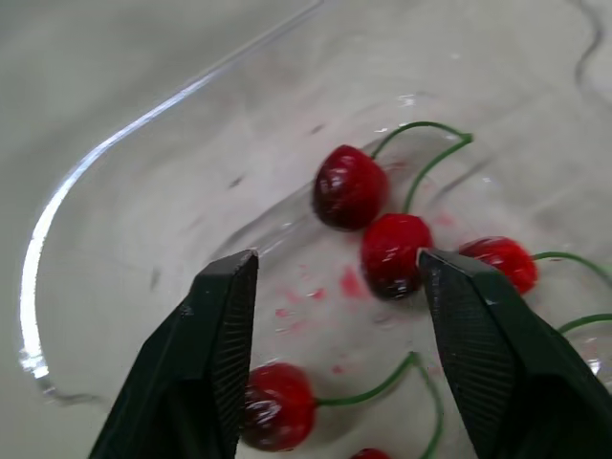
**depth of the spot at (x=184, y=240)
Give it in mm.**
160 mm

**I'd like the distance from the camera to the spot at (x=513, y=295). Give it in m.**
0.069 m

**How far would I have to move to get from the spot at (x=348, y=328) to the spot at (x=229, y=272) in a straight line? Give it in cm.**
7.8 cm

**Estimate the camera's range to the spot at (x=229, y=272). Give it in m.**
0.079 m

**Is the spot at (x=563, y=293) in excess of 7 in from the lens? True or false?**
false

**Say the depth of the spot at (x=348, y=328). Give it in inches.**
5.7 in

